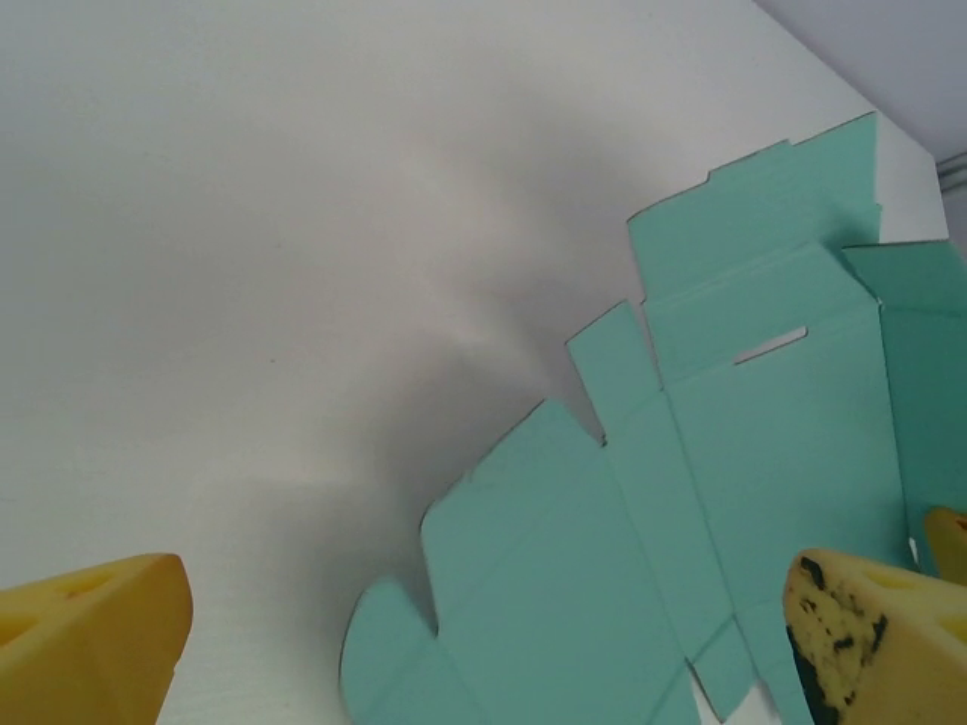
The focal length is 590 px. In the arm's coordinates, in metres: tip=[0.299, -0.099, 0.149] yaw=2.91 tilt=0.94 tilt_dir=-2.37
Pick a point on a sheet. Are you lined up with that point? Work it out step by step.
Sheet: at (726, 499)
Spot straight below the gripper: (250, 557)
Gap right in the picture: about 0.196 m
Gap up in the picture: about 0.025 m
Picture right, in the arm's axes = (cos(yaw), sin(yaw)) = (cos(2.91), sin(2.91)) = (-0.973, 0.230)
Picture up, in the arm's axes = (-sin(yaw), cos(yaw)) = (-0.230, -0.973)
Move = gap right * picture right + gap up * picture up = 0.196 * (-0.973, 0.230) + 0.025 * (-0.230, -0.973) = (-0.196, 0.021) m
Target = tip + move = (0.299, -0.099) + (-0.196, 0.021) = (0.103, -0.078) m
Distance to move = sqrt((-0.196)^2 + 0.021^2) = 0.197 m
Lined up (within 0.02 m)? 0.197 >= 0.02, so no
